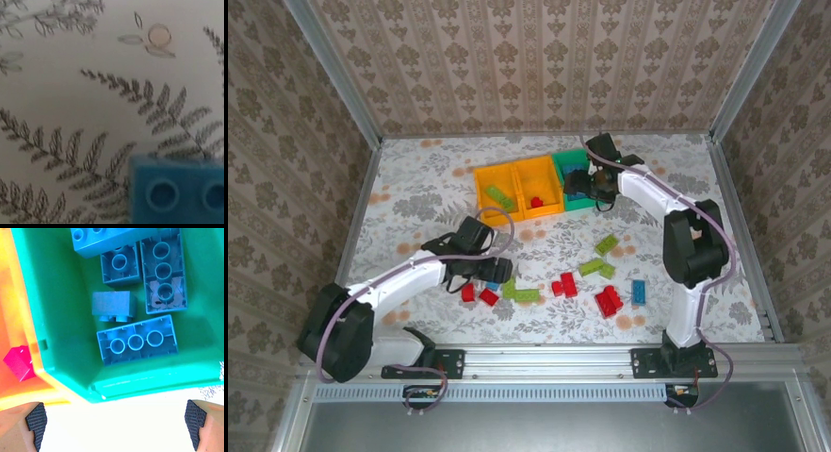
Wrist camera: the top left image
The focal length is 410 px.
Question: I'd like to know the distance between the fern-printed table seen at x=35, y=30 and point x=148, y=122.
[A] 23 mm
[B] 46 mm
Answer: [B] 46 mm

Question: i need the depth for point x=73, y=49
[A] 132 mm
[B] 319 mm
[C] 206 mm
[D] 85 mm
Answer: [A] 132 mm

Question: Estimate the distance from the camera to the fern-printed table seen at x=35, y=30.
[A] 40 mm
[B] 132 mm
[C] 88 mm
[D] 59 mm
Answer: [B] 132 mm

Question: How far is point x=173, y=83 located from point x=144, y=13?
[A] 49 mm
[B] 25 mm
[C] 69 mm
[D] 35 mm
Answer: [B] 25 mm

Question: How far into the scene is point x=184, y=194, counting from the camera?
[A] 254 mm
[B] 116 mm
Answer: [B] 116 mm

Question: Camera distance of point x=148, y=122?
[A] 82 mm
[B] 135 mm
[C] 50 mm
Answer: [B] 135 mm

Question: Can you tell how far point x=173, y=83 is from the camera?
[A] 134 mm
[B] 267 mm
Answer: [A] 134 mm

